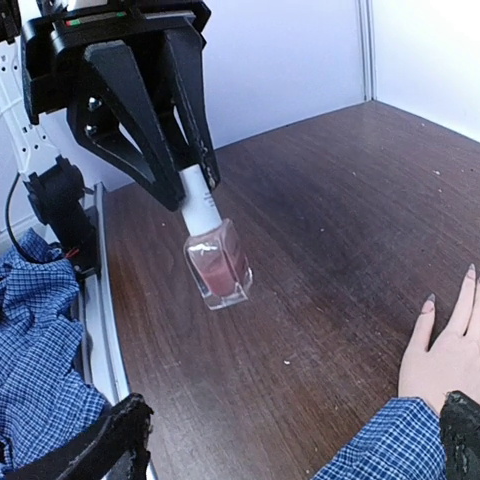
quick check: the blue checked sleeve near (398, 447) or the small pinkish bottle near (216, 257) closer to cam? Looks like the small pinkish bottle.
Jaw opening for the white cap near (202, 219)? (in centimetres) Maybe 1.4cm.
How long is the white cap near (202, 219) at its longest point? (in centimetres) Roughly 2.9cm.
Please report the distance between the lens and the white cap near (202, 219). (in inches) About 5.8in.
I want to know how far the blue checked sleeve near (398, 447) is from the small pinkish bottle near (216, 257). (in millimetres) roughly 167mm
